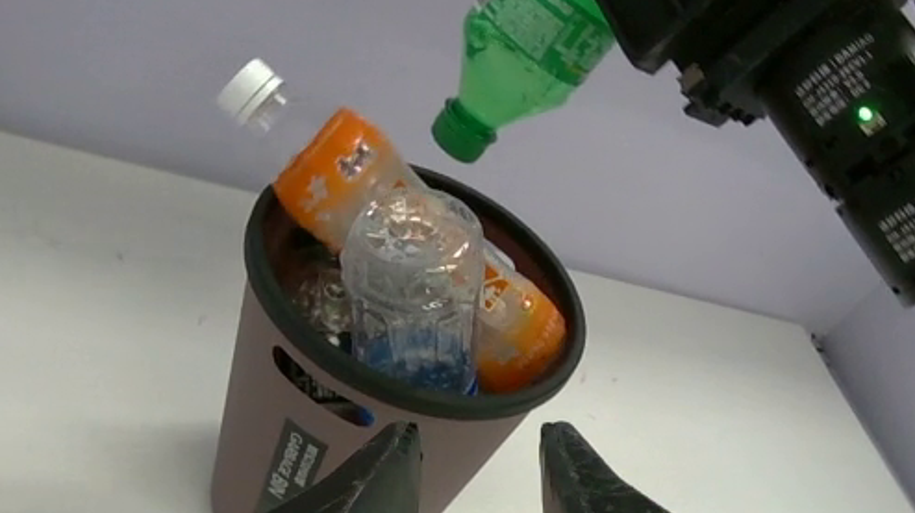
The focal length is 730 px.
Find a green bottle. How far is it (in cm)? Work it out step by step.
Pixel: (534, 30)
Endpoints: (476, 3), (580, 84)
Span in the image = √((580 - 476)² + (84 - 3)²) = 132 px
Actual span ≈ 5.8 cm
Distance from the camera = focal length · actual span / span in the image = 730 · 5.8 / 132 = 32.1 cm
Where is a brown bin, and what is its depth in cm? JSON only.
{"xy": [284, 439], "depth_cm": 38.2}
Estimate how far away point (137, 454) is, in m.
0.513
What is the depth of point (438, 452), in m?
0.372
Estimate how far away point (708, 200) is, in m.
0.888
